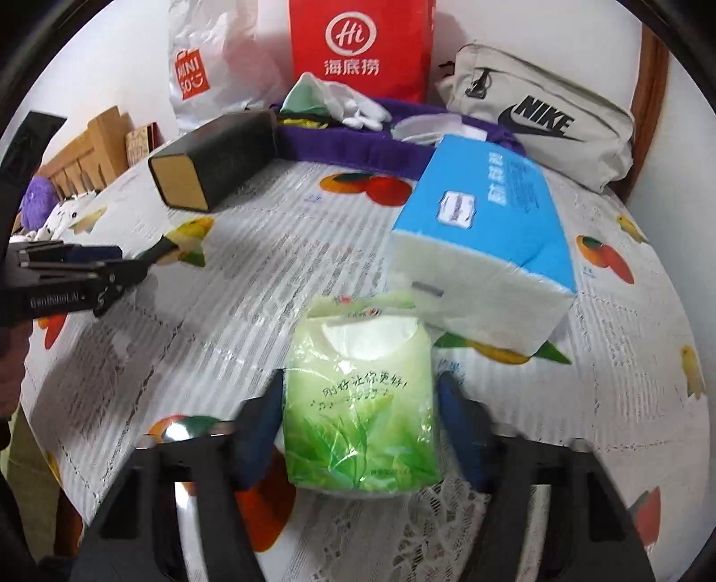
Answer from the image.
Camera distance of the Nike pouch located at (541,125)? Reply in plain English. Estimated at 279 millimeters.
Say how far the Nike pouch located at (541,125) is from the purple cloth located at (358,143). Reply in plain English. It comes to 292 millimeters.
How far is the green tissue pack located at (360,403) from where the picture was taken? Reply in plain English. It's roughly 93 millimeters from the lens.
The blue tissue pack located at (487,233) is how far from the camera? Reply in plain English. The camera is 105 millimeters from the blue tissue pack located at (487,233).
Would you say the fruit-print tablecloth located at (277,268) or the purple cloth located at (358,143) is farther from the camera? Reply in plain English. The purple cloth, by depth.
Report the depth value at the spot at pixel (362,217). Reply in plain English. 203 millimeters or so.
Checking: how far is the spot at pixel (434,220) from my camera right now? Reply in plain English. Maybe 110 millimeters.
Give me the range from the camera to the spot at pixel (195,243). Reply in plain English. About 185 millimeters from the camera.
